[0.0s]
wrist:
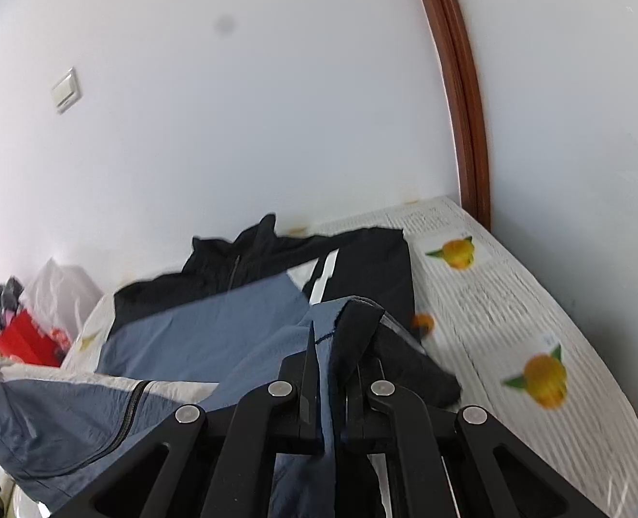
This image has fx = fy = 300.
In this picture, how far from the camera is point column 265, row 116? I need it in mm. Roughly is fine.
Somewhere near 499 mm.
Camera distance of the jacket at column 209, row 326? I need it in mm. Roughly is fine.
Its depth is about 410 mm.
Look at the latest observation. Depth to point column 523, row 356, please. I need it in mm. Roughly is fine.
It's about 240 mm away.
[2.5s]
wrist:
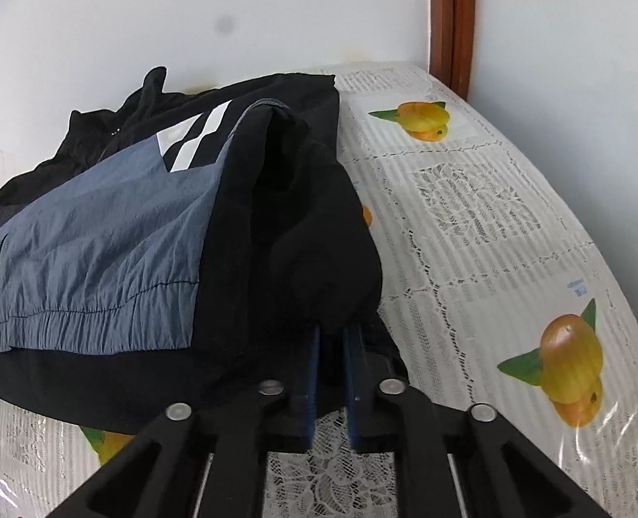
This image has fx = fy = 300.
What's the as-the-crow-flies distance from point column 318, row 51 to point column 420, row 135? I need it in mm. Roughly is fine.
Straight line: 257 mm.
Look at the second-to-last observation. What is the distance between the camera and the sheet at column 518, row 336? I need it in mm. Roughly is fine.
Maybe 261 mm.
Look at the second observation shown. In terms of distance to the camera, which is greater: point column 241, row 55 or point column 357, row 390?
Point column 241, row 55 is the farther one.
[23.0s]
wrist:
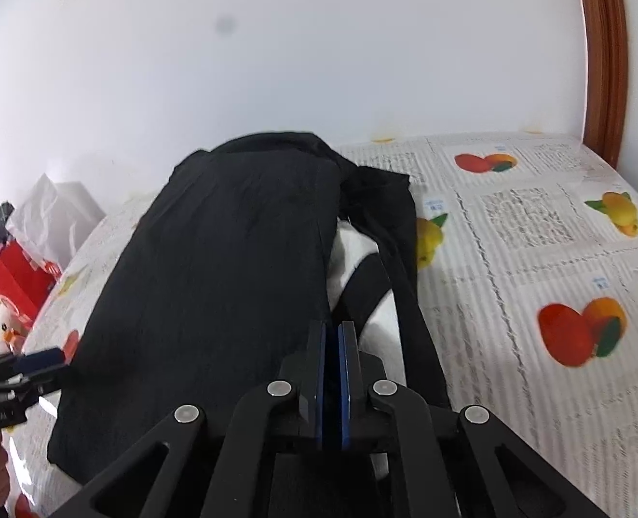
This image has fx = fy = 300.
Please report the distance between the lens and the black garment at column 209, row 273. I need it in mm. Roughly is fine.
Estimated at 181 mm.
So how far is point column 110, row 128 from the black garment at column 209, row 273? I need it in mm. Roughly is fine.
Just about 466 mm.
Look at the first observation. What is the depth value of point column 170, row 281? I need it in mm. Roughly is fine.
About 545 mm.
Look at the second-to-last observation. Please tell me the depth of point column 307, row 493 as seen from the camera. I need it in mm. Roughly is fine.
93 mm, roughly.
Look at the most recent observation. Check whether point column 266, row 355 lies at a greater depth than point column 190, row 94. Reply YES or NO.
NO
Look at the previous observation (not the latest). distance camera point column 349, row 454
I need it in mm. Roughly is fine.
Close to 102 mm.
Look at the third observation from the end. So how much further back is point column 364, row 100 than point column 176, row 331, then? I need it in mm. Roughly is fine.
71 mm.
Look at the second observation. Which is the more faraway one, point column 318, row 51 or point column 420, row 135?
It's point column 318, row 51.
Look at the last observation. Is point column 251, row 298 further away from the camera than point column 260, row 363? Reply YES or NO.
YES
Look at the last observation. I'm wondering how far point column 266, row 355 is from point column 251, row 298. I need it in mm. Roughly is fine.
Estimated: 36 mm.
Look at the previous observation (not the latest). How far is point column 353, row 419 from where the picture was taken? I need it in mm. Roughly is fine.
I'd say 69 mm.
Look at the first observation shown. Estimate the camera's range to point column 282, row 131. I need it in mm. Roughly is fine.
Close to 515 mm.
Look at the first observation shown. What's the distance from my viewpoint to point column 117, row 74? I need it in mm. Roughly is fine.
It's roughly 419 mm from the lens.
